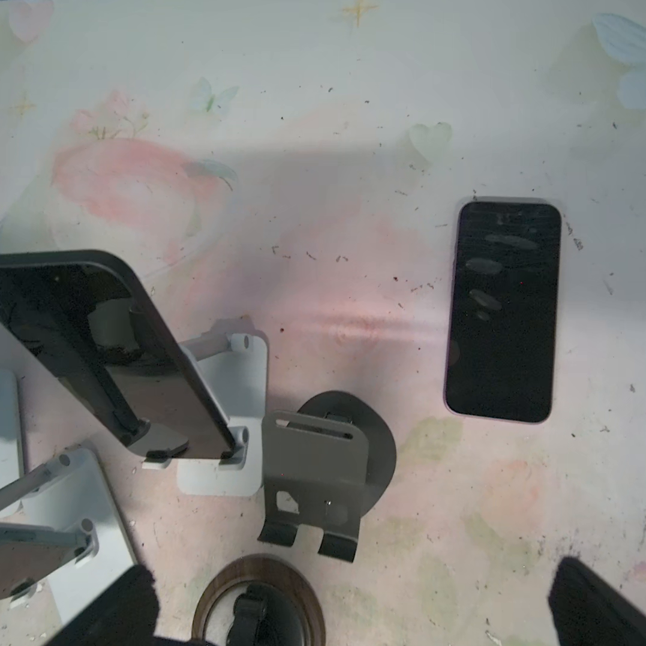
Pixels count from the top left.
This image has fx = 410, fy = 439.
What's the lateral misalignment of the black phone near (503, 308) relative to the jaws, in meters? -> Right 0.113 meters.
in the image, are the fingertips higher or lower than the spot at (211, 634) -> Higher.
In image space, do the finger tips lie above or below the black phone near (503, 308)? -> Below.
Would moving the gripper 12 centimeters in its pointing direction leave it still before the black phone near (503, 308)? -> Yes.
